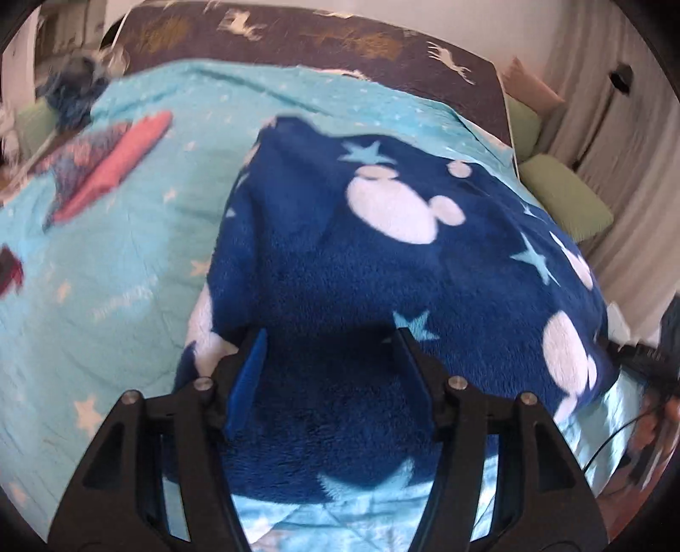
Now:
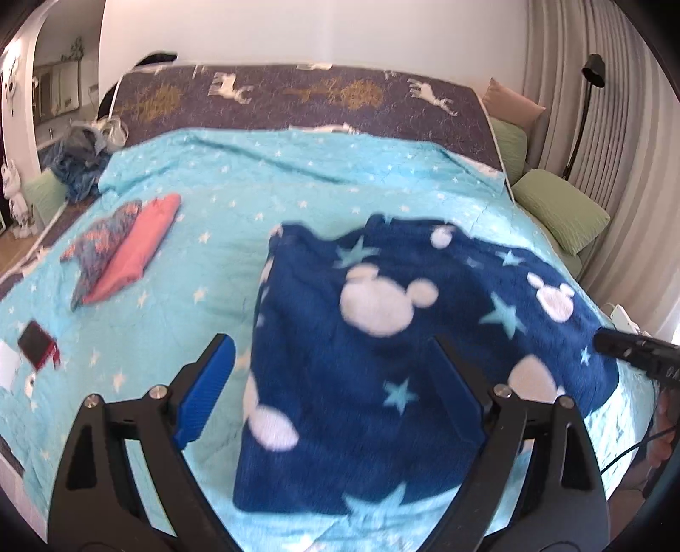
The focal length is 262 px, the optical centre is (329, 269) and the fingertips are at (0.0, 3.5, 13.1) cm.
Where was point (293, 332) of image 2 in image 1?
[272, 221]
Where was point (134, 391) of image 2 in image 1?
[82, 304]
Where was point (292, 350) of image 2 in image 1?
[267, 242]
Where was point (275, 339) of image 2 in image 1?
[246, 231]
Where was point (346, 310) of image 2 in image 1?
[355, 201]
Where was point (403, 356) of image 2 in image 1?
[424, 276]
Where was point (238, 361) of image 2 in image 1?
[200, 269]
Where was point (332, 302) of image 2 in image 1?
[335, 191]
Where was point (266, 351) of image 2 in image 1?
[232, 245]
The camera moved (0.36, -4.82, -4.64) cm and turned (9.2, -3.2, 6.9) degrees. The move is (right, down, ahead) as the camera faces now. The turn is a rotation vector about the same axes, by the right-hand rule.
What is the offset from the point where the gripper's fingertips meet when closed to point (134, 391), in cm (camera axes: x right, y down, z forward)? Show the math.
Match in image 1: (82, 304)
Lens distortion: too large to triangulate
Depth by eye ≈ 18.0 cm
Right of the camera ≈ -18.9 cm
Down from the camera ≈ 11.9 cm
Offset = (right, down, depth) - fingertips = (-18.9, 11.9, 18.0) - (0.0, 3.5, 13.1) = (-18.9, 8.4, 4.9) cm
Is that point where the fingertips would close? no
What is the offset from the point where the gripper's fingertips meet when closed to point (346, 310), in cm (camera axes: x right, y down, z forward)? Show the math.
Match in image 1: (355, 201)
Lens distortion: small
Corrected for the turn = (355, 201) rotated by (-9.2, 3.2, -6.9) degrees = (363, 241)
Parallax in y = 241 - 310 = -69 px
Pixels from centre = 241 - 269 = -28 px
Depth = (focal length × move down - pixels from centre × move ahead) / parallax = (262 × (-4.82) - (-28) × (-4.64)) / (-69) = (-1262.84 - 129.92) / (-69) = -1392.76 / (-69) = 20.2 cm
Right of the camera = (x - centre x) × depth / focal length = (346 - 329) × 20.2 / 262 = 1.3 cm
Down from the camera = (y - centre y) × depth / focal length = (310 - 269) × 20.2 / 262 = 3.2 cm
Offset = (right, down, depth) - fingertips = (1.3, 3.2, 20.2) - (0.0, 3.5, 13.1) = (1.3, -0.3, 7.1) cm
Is that point where the fingertips would close? no
